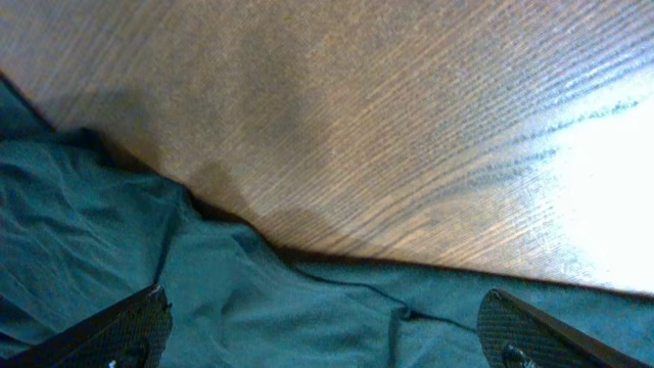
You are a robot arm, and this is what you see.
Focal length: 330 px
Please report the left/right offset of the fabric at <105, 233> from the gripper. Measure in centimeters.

My estimate is 14.9 cm to the left.

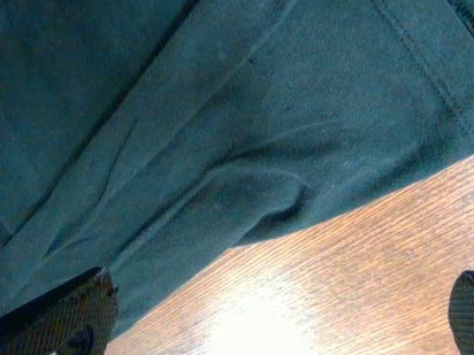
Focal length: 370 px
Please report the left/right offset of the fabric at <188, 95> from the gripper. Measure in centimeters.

My estimate is 5.6 cm to the left.

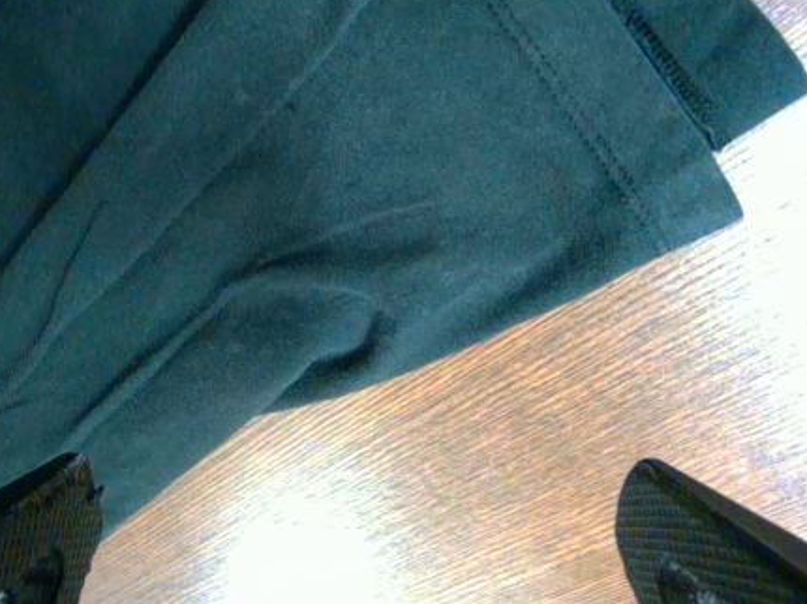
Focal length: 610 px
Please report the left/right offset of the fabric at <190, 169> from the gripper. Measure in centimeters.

My estimate is 6.0 cm to the left.

